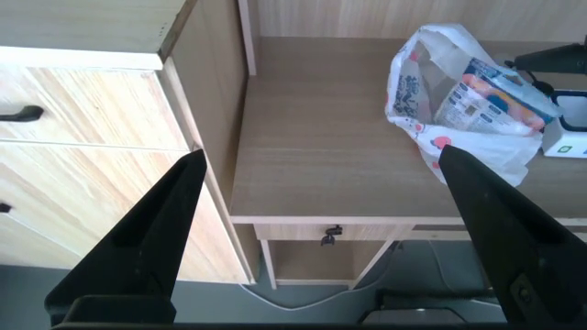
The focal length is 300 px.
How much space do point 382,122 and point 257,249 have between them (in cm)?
63.3

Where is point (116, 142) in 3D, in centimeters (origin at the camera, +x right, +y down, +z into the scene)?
(-23.2, -3.9, 39.8)

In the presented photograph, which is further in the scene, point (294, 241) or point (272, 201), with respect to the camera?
point (294, 241)

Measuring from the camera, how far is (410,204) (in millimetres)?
496

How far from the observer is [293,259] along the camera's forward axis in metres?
1.052

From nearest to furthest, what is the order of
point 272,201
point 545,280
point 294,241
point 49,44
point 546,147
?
point 545,280
point 49,44
point 272,201
point 546,147
point 294,241

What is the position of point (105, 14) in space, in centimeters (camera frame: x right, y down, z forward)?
(-19.4, -16.5, 31.3)

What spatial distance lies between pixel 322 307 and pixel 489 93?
879 millimetres

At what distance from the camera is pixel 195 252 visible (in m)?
0.774

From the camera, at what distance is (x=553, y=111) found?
441 mm

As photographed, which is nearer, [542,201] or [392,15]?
[542,201]

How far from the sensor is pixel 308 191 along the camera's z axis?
50.6cm

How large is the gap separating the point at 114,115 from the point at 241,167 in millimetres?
221

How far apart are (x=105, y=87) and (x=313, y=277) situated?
2.880 ft

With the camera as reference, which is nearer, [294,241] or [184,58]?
[184,58]

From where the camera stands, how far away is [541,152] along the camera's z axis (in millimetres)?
565

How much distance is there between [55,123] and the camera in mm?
373

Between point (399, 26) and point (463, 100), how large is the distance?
1.070ft

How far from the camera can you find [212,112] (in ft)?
1.477

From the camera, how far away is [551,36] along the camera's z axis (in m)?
0.741

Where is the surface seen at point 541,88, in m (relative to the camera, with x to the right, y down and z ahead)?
(0.386, -0.130, 0.467)

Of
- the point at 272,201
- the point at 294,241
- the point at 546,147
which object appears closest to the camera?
the point at 272,201

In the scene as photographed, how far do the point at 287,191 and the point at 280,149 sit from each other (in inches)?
3.39
